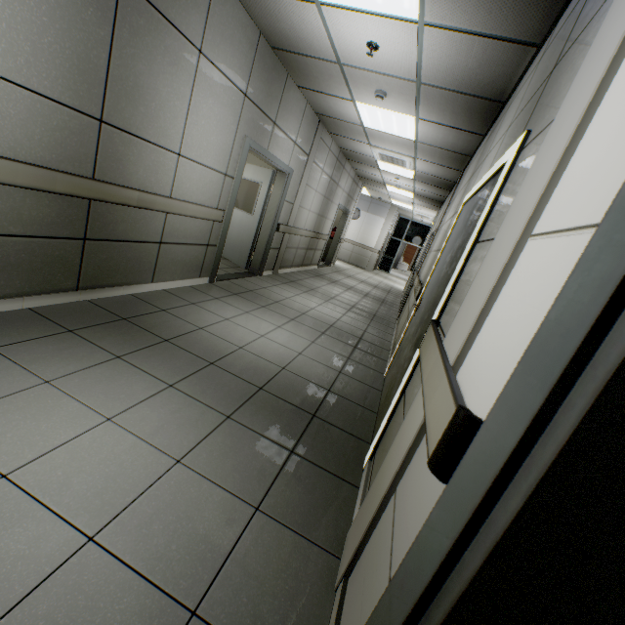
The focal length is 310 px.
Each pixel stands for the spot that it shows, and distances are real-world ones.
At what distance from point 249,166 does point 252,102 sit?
2.32 meters

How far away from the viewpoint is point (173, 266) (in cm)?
405

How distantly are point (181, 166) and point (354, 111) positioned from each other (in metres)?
3.23

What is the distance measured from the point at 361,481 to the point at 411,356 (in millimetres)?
888

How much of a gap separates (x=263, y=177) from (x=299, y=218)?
1.45m

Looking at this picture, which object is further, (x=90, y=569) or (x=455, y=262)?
(x=455, y=262)

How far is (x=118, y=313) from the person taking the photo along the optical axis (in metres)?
3.02

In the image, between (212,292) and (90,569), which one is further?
(212,292)

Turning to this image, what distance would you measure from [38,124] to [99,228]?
0.90m

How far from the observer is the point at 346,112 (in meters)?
5.37

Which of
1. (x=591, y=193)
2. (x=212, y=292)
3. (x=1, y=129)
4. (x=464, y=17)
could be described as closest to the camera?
(x=591, y=193)

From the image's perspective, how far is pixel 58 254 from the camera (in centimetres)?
267

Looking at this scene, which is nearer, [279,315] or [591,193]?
[591,193]

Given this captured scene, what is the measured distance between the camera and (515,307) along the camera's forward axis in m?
0.81

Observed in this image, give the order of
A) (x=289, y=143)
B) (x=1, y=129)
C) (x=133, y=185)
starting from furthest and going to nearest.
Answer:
1. (x=289, y=143)
2. (x=133, y=185)
3. (x=1, y=129)

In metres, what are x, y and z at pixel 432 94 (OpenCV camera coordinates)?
(1.45, -2.65, 3.79)

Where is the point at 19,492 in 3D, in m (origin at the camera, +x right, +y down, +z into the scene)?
(-1.23, 0.76, 1.31)

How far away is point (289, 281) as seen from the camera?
7.05m

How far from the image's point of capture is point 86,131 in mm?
2494

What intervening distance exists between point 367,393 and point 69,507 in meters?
2.49

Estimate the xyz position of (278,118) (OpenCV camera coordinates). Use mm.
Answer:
(-531, -3058, 4930)

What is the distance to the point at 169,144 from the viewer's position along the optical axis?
3.26 m

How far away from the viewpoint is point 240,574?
4.28ft
